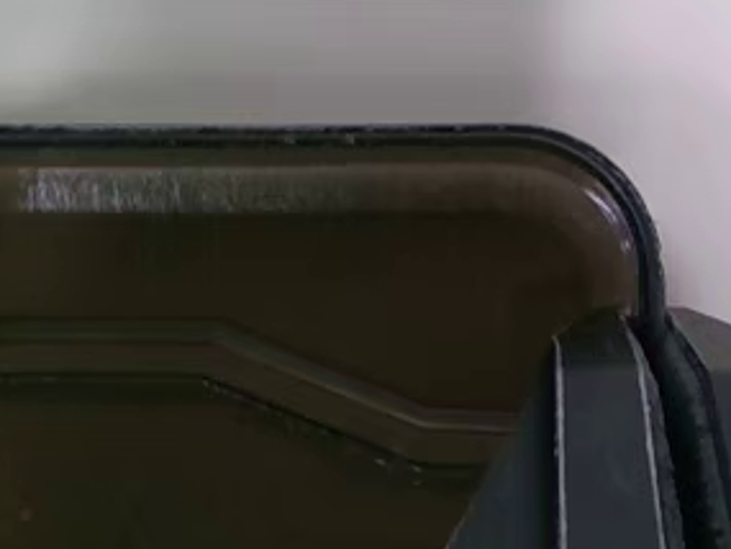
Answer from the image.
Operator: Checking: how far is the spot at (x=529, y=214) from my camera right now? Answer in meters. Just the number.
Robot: 0.098
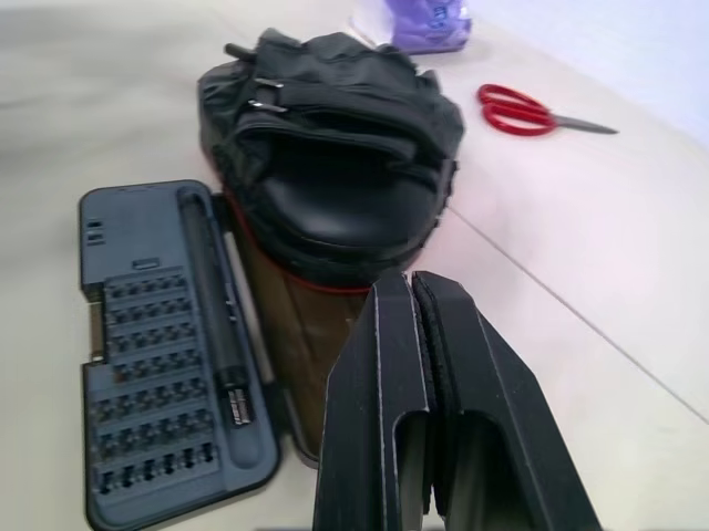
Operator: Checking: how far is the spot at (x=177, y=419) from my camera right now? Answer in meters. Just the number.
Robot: 0.202
